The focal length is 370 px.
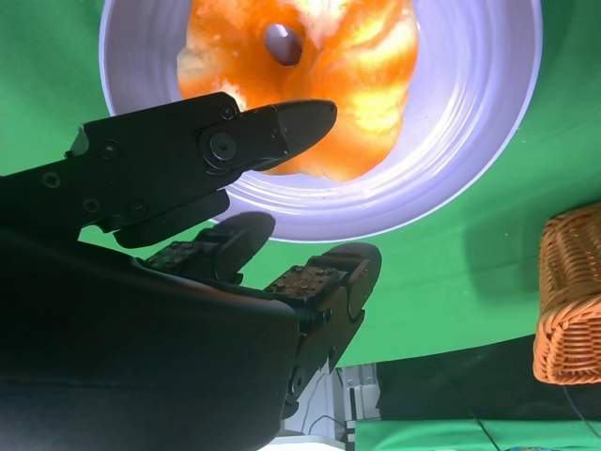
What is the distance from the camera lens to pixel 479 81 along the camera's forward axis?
178 mm

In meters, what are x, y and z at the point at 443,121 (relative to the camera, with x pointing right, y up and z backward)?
(0.077, 0.057, -0.201)

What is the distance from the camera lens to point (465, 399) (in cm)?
70.8

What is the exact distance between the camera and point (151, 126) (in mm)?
97

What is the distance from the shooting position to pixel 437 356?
0.765 metres

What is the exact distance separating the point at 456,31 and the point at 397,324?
0.339 metres

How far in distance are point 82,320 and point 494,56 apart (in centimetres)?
18.7

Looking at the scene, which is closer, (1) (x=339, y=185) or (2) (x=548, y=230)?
(1) (x=339, y=185)

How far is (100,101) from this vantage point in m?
0.198

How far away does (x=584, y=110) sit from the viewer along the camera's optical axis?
0.681 ft

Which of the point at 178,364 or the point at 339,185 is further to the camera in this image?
the point at 339,185

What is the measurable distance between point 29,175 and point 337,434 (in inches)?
32.71

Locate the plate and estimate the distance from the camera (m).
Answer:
[458, 94], 0.186 m

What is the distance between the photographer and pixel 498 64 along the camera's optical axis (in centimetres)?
16.7

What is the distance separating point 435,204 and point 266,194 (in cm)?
10.8

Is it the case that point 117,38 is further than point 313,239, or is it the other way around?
point 313,239

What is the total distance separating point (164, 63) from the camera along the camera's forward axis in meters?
0.174

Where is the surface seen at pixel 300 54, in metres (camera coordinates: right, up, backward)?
(-0.002, 0.068, -0.146)
